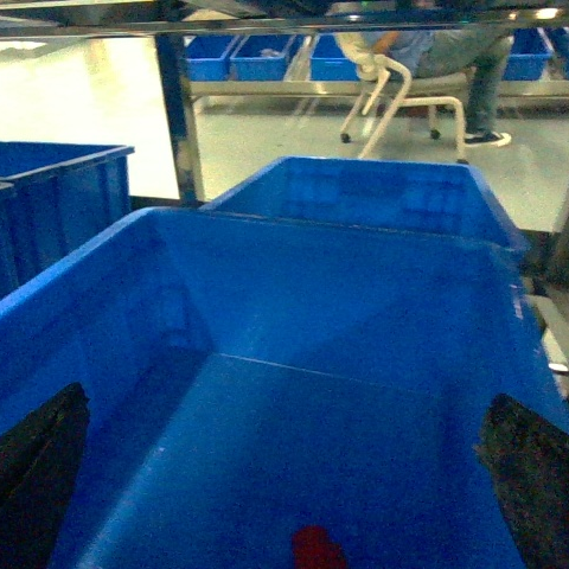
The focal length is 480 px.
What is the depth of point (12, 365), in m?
0.306
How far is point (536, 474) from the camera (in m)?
0.083
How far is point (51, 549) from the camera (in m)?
0.088
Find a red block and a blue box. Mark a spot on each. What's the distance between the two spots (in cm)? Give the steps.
Red block: at (318, 550), depth ~ 31.9 cm
Blue box: at (141, 225), depth ~ 44.6 cm
Gap in the image plane ~ 27.8 cm
Depth gap = 44.6 - 31.9 = 12.7 cm
Distance = sqrt(gap in the image plane**2 + depth gap**2) = sqrt(27.8**2 + 12.7**2) = 30.6 cm
